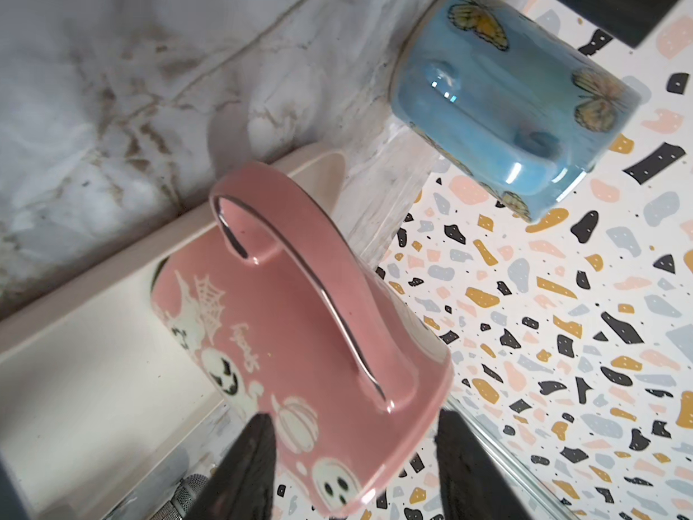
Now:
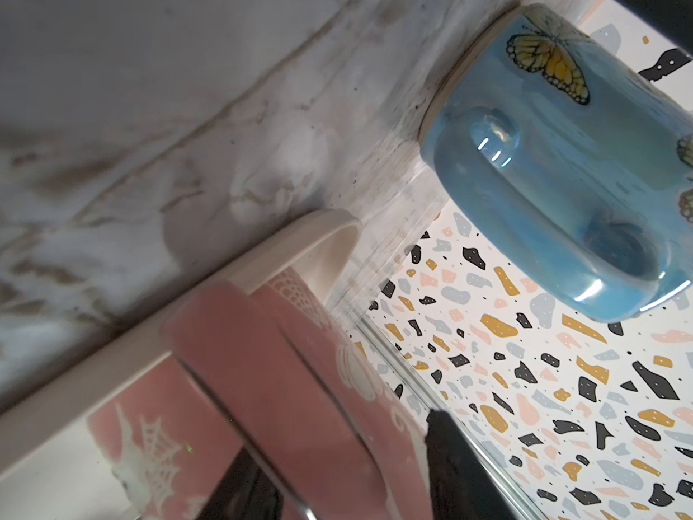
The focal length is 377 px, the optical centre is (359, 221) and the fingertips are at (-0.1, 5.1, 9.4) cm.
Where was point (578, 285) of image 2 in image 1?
[505, 169]
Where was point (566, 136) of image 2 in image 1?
[494, 76]
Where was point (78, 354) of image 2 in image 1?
[156, 223]
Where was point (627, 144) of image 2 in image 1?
[537, 76]
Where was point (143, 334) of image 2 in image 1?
[196, 213]
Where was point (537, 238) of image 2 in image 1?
[479, 144]
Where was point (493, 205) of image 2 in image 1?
[449, 129]
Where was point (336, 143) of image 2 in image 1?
[326, 83]
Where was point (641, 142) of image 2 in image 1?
[546, 74]
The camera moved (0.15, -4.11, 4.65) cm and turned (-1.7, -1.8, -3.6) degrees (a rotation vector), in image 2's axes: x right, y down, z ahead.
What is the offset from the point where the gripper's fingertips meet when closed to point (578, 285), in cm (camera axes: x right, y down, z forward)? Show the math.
Same point in image 1: (505, 169)
Lens distortion: small, but non-square pixels can throw off triangulation
Estimated depth ≈ 11.2 cm
Right of the camera = (x − centre x) × depth / focal length = (578 − 359) × 11.2 / 377 = 6.5 cm
Down from the camera = (y − centre y) × depth / focal length = (285 − 221) × 11.2 / 377 = 1.9 cm
From the fingertips = (right, down, depth) − fingertips = (6.5, 1.9, 11.2) − (-0.1, 5.1, 9.4) = (6.6, -3.2, 1.8) cm
Between the fingers? no
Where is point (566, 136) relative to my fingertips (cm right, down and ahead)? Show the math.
Same point in image 1: (494, 76)
Lens distortion: small, but non-square pixels can throw off triangulation
Estimated depth ≈ 14.0 cm
Right of the camera ≈ 7.7 cm
Down from the camera ≈ -2.9 cm
From the fingertips = (right, down, depth) − fingertips = (7.7, -2.9, 14.0) − (-0.1, 5.1, 9.4) = (7.8, -8.0, 4.6) cm
Between the fingers? no
